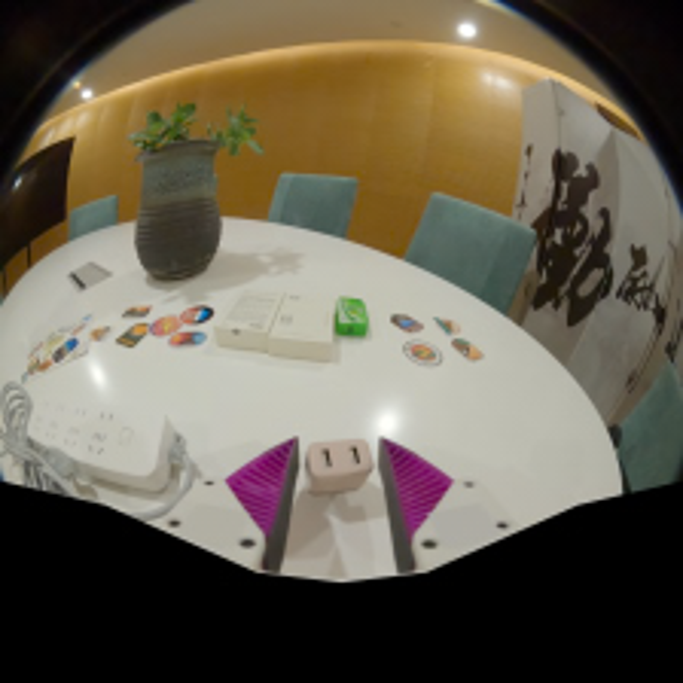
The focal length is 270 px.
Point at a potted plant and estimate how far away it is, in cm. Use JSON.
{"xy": [178, 218], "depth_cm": 37.6}
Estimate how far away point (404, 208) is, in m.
2.112
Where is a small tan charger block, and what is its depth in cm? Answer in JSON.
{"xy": [339, 458], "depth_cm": 15.2}
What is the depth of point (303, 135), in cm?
200.6
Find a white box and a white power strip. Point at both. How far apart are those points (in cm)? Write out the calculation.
White box: pixel (303, 324), depth ≈ 33.3 cm
White power strip: pixel (132, 449), depth ≈ 14.7 cm
Offset in the image plane ≈ 16.0 cm
Depth offset = 33.3 − 14.7 = 18.6 cm
Distance = √(offset in the image plane² + depth offset²) = √(16.0² + 18.6²) = 24.5 cm
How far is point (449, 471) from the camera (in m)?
0.212
